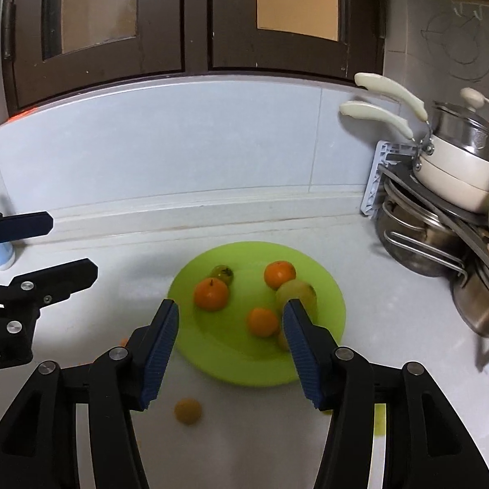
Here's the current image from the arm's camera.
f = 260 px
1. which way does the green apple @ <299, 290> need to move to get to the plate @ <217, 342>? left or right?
Left.
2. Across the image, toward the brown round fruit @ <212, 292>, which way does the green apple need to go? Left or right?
Left.
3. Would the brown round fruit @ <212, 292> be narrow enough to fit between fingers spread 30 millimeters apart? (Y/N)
N.
